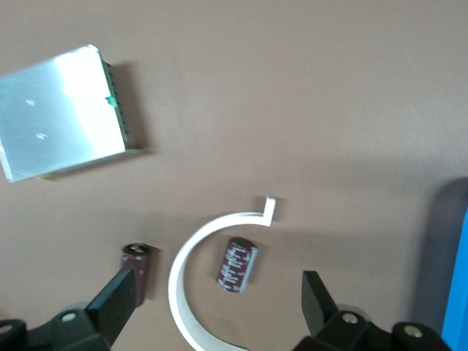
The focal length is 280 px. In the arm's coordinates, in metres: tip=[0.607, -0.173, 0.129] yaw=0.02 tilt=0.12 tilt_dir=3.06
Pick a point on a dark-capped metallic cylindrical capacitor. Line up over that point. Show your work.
Dark-capped metallic cylindrical capacitor: at (241, 250)
Going straight down, the gripper lands at: (242, 228)
Error right in the image: about 0.002 m
Error up in the image: about -0.013 m
Image right, in the arm's axes = (cos(yaw), sin(yaw)) = (cos(0.02), sin(0.02)) = (1.000, 0.020)
Image up, in the arm's axes = (-sin(yaw), cos(yaw)) = (-0.020, 1.000)
Move = error right * image right + error up * image up = 0.002 * (1.000, 0.020) + (-0.013) * (-0.020, 1.000) = (0.002, -0.013) m
Goal = tip + move = (0.607, -0.173) + (0.002, -0.013) = (0.609, -0.186) m
Distance to move = sqrt(0.002^2 + (-0.013)^2) = 0.013 m
Lined up to begin with (within 0.02 m)? 0.013 < 0.02, so yes
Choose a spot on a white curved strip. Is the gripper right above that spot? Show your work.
White curved strip: at (195, 334)
Going straight down, the gripper lands at: (242, 228)
Error right in the image: about -0.050 m
Error up in the image: about -0.110 m
Image right, in the arm's axes = (cos(yaw), sin(yaw)) = (cos(0.02), sin(0.02)) = (1.000, 0.020)
Image up, in the arm's axes = (-sin(yaw), cos(yaw)) = (-0.020, 1.000)
Move = error right * image right + error up * image up = -0.050 * (1.000, 0.020) + (-0.110) * (-0.020, 1.000) = (-0.048, -0.111) m
Goal = tip + move = (0.607, -0.173) + (-0.048, -0.111) = (0.559, -0.284) m
Distance to move = sqrt((-0.048)^2 + (-0.111)^2) = 0.121 m
Lined up (within 0.02 m)? 0.121 >= 0.02, so no
